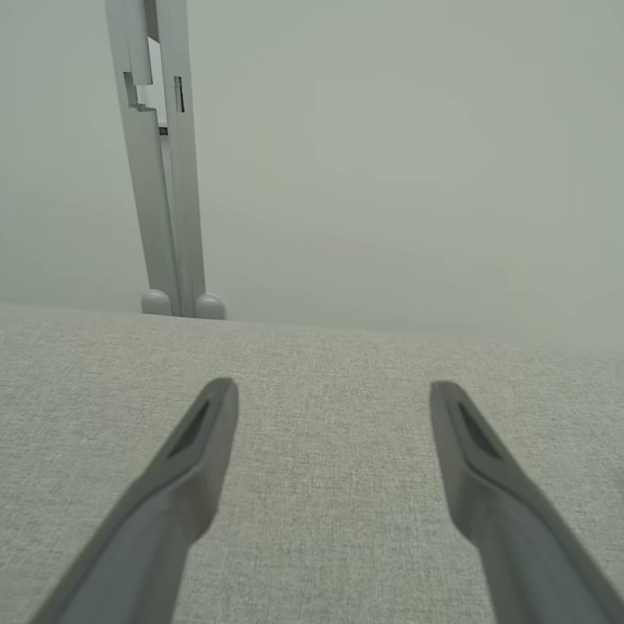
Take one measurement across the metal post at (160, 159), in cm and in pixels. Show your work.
Actual size ≈ 8.0 cm
Edges: (128, 163), (195, 155)
Apparent size = sqrt((195 - 128)^2 + (163 - 155)^2) = 67 px
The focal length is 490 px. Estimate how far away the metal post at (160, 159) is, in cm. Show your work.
Distance from the camera = focal length * actual size / apparent size = 490 * 8.0 / 67 = 58.5 cm
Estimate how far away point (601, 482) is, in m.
0.251
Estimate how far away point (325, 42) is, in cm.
49.0
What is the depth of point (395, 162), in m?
0.552
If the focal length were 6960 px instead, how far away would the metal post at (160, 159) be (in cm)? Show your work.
Distance from the camera = focal length * actual size / apparent size = 6960 * 8.0 / 67 = 831.0 cm
